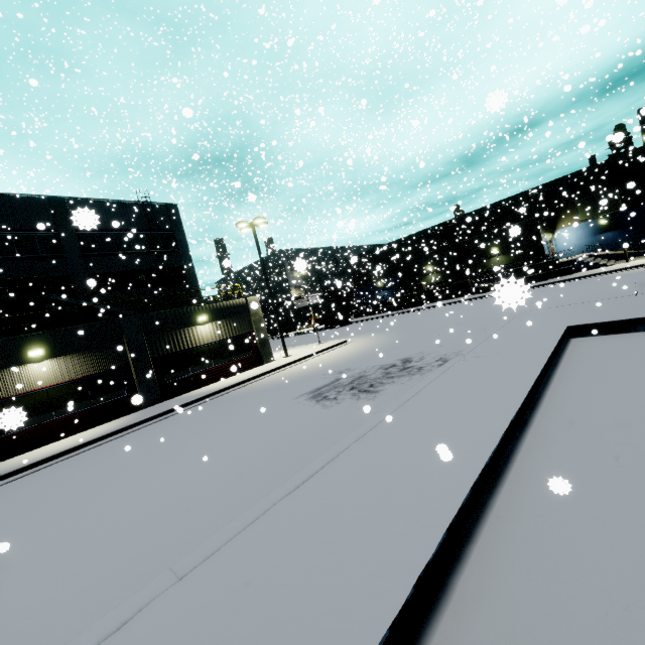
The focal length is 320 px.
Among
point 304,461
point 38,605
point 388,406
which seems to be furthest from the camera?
point 388,406

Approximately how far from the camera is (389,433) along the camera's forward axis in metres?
6.44

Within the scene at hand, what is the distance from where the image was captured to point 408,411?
7340 millimetres

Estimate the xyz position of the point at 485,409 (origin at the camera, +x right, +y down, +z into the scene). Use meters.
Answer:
(3.23, 1.73, 6.40)

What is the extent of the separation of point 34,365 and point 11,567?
10203 mm

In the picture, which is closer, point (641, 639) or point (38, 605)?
point (641, 639)

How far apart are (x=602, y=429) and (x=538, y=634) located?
13.5 feet

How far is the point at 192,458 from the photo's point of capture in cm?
867

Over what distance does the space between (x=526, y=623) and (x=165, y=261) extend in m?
29.7

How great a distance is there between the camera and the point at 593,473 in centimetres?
457

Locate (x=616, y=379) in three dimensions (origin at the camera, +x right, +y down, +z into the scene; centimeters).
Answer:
(669, 130, 735)

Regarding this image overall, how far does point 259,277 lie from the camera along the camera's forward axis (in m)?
63.3

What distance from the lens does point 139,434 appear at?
12.7 meters

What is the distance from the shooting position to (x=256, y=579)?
3.59 m

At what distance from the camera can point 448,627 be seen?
9.99 ft

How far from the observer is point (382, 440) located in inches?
244

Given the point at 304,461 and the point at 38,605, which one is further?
the point at 304,461

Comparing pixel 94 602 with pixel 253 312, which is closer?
pixel 94 602

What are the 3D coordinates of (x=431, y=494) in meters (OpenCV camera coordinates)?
(1.44, 2.27, 4.26)

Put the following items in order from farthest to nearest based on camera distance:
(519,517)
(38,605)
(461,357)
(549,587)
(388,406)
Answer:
(461,357) > (388,406) > (38,605) > (519,517) > (549,587)

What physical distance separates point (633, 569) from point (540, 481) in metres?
1.56

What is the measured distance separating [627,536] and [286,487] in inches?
170

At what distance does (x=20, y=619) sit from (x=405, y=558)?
5.22 m
